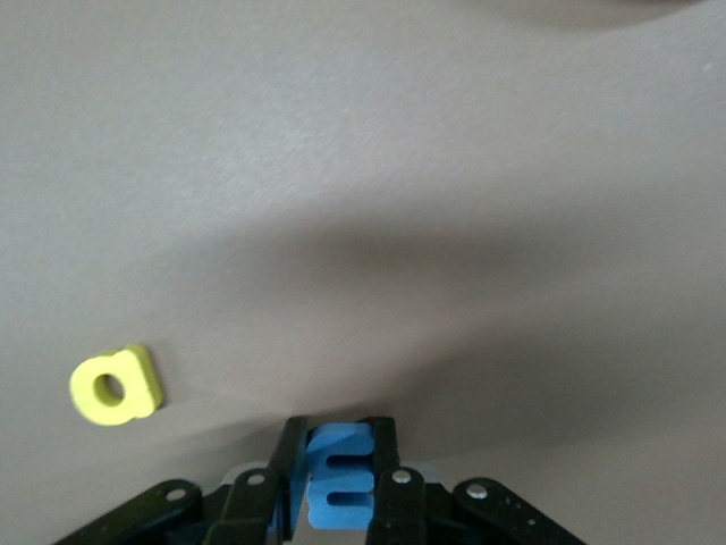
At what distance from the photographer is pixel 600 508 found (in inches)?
6.57

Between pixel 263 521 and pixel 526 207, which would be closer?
pixel 263 521

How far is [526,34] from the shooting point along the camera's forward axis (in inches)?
5.53

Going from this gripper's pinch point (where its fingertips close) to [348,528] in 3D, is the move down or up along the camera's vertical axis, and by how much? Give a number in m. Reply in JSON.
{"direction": "down", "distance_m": 0.024}

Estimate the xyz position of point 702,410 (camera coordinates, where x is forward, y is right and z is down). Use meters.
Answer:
(0.162, 0.125, 0.050)

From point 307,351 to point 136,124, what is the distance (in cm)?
9.4

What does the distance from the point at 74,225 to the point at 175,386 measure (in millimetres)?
64

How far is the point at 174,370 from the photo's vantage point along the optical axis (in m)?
0.155

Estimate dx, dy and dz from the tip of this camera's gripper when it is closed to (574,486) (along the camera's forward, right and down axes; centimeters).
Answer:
(0.1, 8.9, 1.7)

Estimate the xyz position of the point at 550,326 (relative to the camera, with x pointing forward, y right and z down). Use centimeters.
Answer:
(15.6, 6.5, 1.7)

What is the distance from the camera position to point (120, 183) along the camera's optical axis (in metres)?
0.144

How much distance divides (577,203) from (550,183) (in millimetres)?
12

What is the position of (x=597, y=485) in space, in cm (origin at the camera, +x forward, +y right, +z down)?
(16.6, 8.8, 7.9)

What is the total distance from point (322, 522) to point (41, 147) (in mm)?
156

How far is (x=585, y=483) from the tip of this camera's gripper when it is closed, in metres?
0.095

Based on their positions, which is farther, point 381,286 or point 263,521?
point 381,286

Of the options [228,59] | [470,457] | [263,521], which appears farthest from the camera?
[470,457]

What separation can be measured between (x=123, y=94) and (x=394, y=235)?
0.324ft

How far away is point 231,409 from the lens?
6.19 inches

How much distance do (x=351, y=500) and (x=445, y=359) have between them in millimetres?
59

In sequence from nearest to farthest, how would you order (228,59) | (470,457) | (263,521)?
(263,521) < (228,59) < (470,457)

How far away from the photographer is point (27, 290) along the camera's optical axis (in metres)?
0.149

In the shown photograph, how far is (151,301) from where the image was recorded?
5.93 inches

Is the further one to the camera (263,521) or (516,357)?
(516,357)

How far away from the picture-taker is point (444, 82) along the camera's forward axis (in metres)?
0.142

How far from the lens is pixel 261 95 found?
0.463 ft

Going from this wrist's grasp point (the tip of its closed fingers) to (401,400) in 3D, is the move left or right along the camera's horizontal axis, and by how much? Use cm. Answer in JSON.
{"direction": "right", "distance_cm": 2.3}
